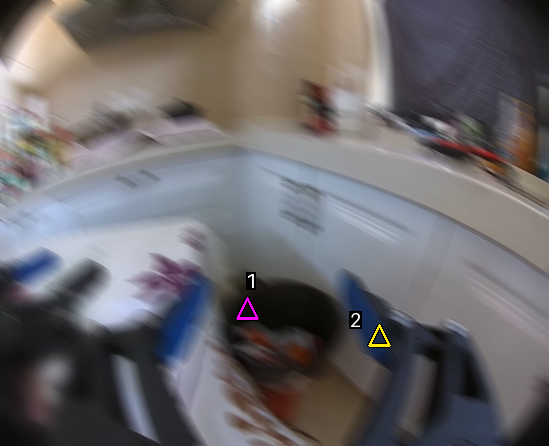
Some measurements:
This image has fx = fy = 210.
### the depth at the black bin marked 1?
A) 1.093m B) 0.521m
B)

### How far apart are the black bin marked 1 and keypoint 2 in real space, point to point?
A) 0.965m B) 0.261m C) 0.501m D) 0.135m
C)

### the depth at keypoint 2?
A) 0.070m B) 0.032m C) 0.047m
A)

